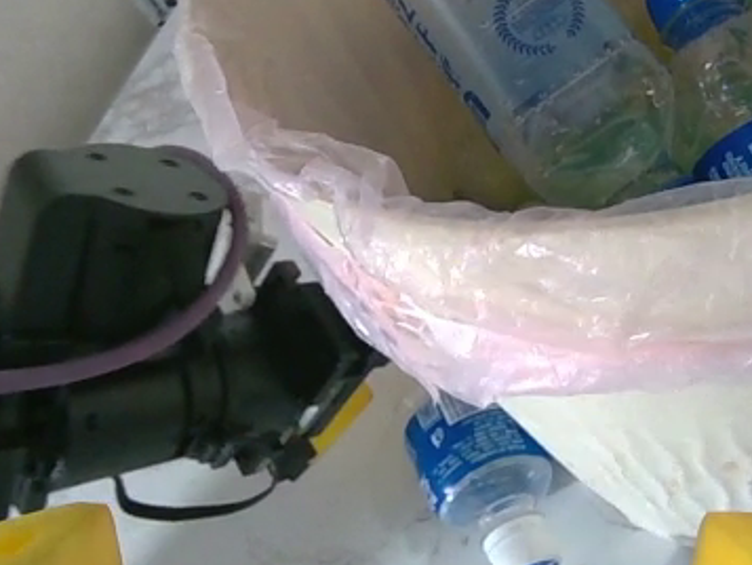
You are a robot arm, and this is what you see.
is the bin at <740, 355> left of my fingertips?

no

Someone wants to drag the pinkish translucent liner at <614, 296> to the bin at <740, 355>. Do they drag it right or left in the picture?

right

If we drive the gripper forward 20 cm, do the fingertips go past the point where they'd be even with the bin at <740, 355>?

yes

